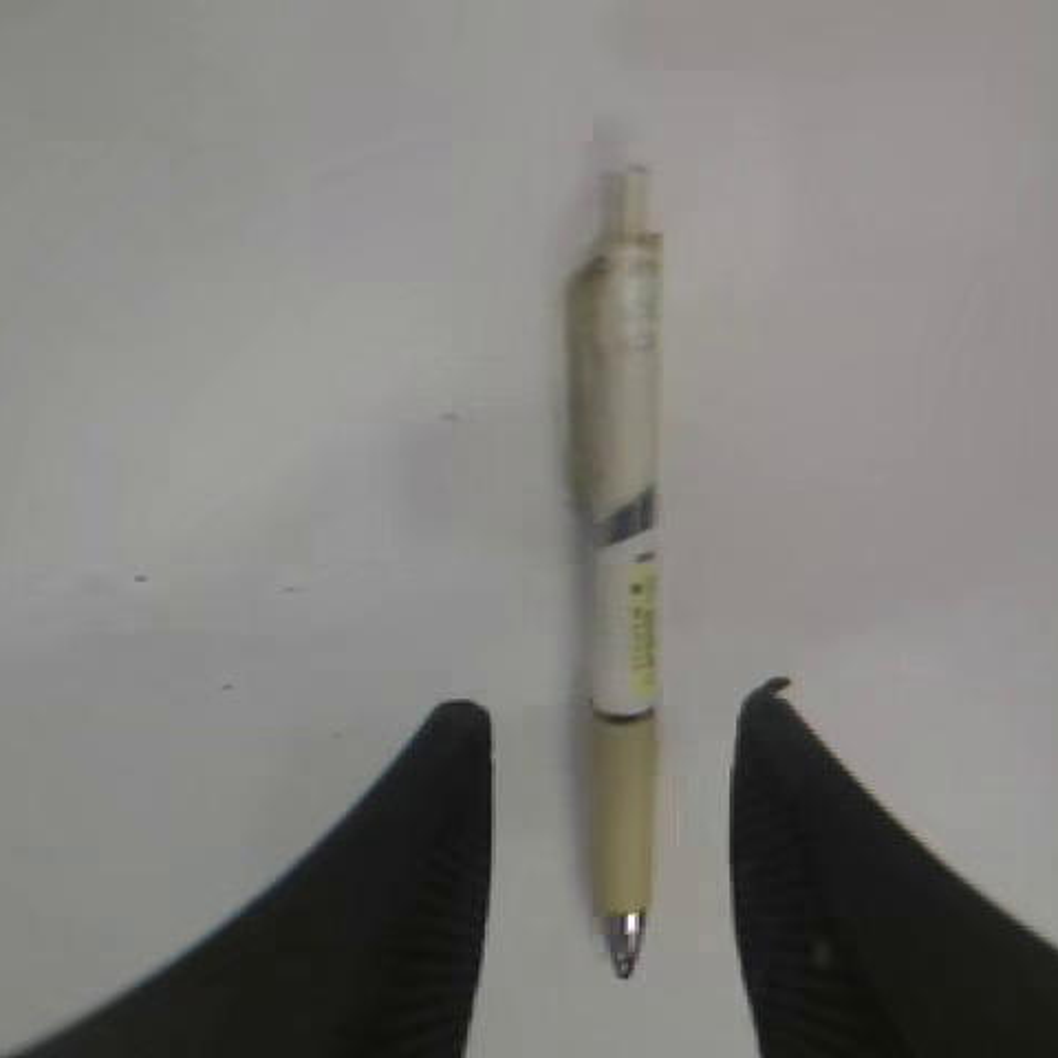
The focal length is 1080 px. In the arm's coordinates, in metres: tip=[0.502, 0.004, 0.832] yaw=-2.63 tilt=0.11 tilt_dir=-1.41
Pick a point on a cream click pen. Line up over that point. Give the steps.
Cream click pen: pixel (627, 594)
Going straight down, the gripper lands at: (593, 577)
Gap right in the picture ≈ 0.006 m
Gap up in the picture ≈ -0.003 m
Picture right, in the arm's axes = (cos(yaw), sin(yaw)) = (cos(-2.63), sin(-2.63)) = (-0.872, -0.490)
Picture up, in the arm's axes = (-sin(yaw), cos(yaw)) = (0.490, -0.872)
Move = gap right * picture right + gap up * picture up = 0.006 * (-0.872, -0.490) + (-0.003) * (0.490, -0.872) = (-0.007, 0.000) m
Target = tip + move = (0.502, 0.004) + (-0.007, 0.000) = (0.495, 0.004) m
Length of the move = sqrt((-0.007)^2 + 0.000^2) = 0.007 m
Lined up to begin with (within 0.02 m)? 0.007 < 0.02, so yes
